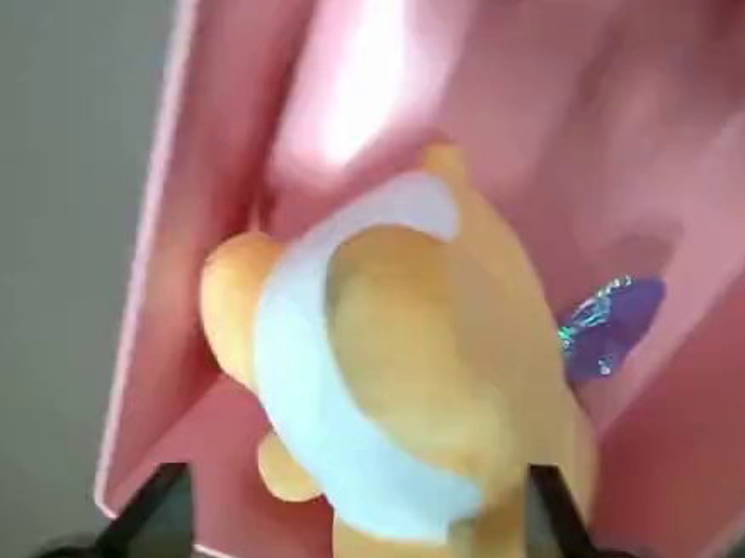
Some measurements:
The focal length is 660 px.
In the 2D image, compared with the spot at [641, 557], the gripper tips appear higher.
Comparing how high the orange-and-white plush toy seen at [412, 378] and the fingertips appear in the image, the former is higher.
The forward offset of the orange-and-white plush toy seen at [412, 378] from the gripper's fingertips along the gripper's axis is 14 millimetres.
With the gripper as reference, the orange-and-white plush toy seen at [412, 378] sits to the right.
